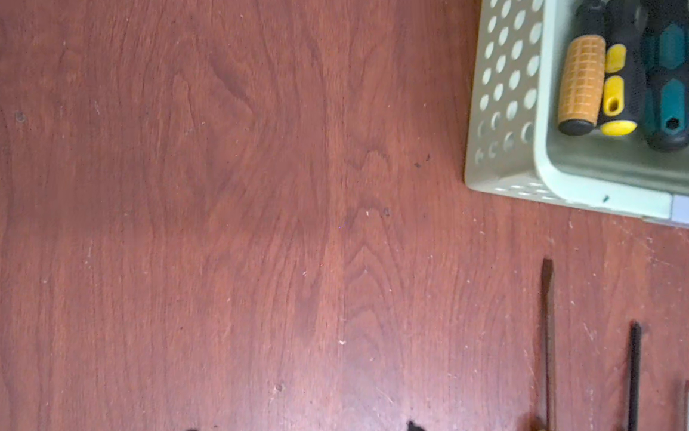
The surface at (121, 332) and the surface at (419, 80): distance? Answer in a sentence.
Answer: It's about 230 mm.
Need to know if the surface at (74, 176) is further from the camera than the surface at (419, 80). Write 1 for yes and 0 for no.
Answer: 0
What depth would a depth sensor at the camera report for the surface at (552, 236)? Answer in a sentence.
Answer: The camera is 272 mm from the surface at (552, 236).
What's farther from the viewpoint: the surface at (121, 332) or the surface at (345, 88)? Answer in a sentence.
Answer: My answer is the surface at (345, 88).
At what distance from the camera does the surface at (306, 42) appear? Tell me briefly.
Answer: Roughly 250 mm.
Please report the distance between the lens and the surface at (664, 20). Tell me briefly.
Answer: About 272 mm.
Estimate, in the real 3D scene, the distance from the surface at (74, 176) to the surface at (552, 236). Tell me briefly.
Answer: ~296 mm
